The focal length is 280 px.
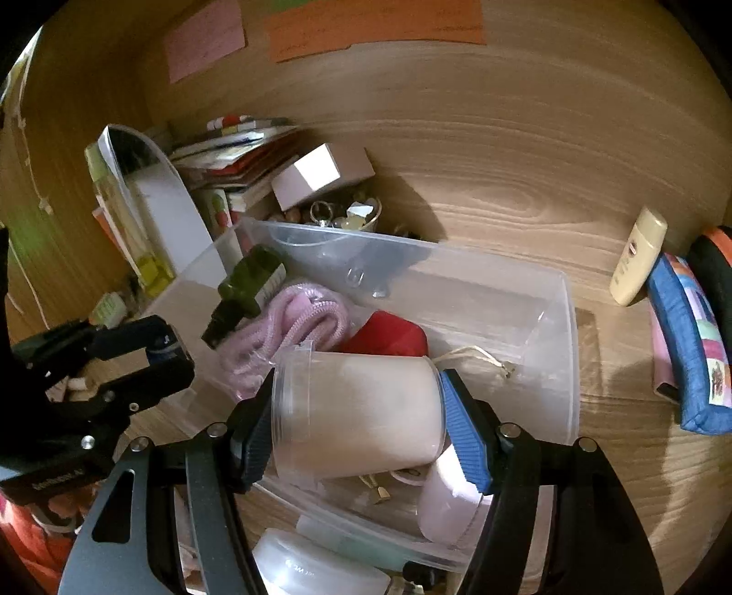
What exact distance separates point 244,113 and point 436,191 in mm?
239

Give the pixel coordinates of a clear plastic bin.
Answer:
[556, 366]

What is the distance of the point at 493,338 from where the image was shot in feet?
0.653

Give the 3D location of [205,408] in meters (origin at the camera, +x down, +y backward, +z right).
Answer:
(0.080, -0.186, -0.122)

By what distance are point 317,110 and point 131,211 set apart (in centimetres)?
24.1

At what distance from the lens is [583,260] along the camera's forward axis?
233 mm

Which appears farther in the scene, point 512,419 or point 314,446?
point 512,419

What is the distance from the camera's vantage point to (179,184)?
18.9cm

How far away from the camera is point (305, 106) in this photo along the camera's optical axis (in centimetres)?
23.4

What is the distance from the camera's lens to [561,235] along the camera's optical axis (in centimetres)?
23.0

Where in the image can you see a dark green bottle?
[250, 286]

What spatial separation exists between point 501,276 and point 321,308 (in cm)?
12.6

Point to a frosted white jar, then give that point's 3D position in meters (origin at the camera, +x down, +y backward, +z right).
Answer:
(357,408), at (0.037, -0.099, -0.002)

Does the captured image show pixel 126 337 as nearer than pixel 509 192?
Yes

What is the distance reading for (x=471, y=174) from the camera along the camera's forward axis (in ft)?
0.760

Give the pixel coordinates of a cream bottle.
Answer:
(638, 256)

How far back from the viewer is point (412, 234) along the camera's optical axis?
295 mm

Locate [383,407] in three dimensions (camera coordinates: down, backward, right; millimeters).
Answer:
(37, -99, 8)

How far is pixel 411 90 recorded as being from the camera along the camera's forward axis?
194 mm

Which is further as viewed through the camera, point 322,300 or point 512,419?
point 322,300

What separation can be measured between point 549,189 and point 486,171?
6.5 cm
